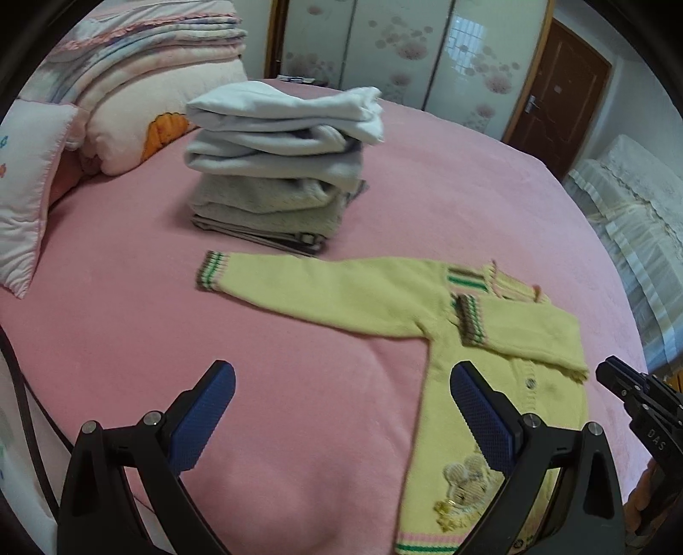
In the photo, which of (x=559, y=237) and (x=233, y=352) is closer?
(x=233, y=352)

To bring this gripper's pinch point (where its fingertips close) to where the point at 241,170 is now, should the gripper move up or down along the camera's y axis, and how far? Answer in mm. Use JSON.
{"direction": "up", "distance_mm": 181}

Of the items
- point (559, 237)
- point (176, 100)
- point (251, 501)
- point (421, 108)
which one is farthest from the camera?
point (421, 108)

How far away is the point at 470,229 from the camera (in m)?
0.453

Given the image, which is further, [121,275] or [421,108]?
[421,108]

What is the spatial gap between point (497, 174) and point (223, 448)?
100.0 centimetres

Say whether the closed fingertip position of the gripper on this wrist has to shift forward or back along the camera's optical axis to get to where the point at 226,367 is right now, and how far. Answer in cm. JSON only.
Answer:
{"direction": "back", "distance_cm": 3.2}

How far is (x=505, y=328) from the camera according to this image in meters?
0.293

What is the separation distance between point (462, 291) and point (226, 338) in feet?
0.975

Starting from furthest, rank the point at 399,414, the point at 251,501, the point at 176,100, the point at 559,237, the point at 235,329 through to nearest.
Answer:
1. the point at 559,237
2. the point at 176,100
3. the point at 235,329
4. the point at 399,414
5. the point at 251,501

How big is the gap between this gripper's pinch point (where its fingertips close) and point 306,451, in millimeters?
137

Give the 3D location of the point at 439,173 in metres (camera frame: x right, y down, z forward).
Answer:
(0.257, -0.298, 0.596)

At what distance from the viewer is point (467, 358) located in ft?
0.905

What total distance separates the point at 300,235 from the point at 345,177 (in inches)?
4.10

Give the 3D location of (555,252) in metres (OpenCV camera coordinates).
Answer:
(0.524, -0.090, 0.474)

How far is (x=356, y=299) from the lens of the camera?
0.312 meters

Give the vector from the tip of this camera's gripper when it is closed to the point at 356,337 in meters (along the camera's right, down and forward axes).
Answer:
(0.019, 0.018, 0.155)

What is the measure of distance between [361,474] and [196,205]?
39.4 centimetres

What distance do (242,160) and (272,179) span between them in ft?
0.158

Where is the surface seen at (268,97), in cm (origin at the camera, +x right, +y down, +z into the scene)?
(-8.3, -22.3, 23.7)

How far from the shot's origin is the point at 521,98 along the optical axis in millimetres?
1246

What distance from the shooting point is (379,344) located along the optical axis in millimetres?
284

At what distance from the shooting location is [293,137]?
26.1 centimetres

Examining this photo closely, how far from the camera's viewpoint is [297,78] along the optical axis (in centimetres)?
142.6

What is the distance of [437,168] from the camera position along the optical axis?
61.8cm

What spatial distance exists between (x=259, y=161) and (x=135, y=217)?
27.4 cm

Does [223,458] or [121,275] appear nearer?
[223,458]
